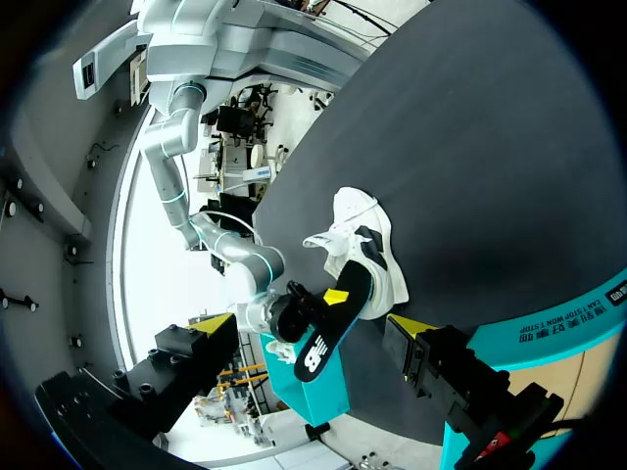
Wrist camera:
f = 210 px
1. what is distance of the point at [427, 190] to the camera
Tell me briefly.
Roughly 12.6 in from the viewpoint.
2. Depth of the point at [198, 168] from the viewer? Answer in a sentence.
I'd say 131.5 in.
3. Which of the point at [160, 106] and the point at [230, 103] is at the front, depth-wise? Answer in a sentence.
The point at [160, 106] is closer to the camera.
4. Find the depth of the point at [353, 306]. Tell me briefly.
Roughly 12.3 in from the viewpoint.
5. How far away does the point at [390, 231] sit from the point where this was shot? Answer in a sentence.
That's 15.7 in.
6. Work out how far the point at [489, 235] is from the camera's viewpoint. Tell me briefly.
Somewhere near 8.9 in.
